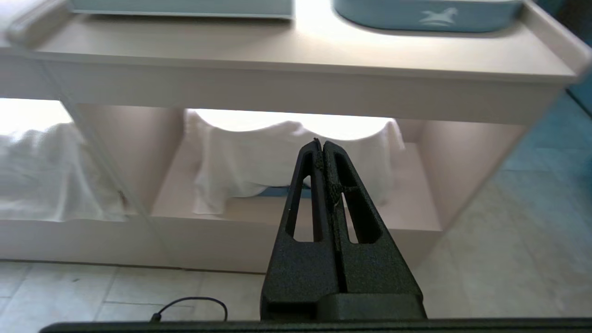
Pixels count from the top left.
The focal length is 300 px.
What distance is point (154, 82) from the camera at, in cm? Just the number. 48.7
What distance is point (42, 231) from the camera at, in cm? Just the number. 93.4
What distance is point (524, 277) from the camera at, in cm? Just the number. 117.4
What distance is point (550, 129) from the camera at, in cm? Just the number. 163.6
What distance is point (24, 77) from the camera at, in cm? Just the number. 49.7
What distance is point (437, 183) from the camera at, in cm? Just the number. 88.3
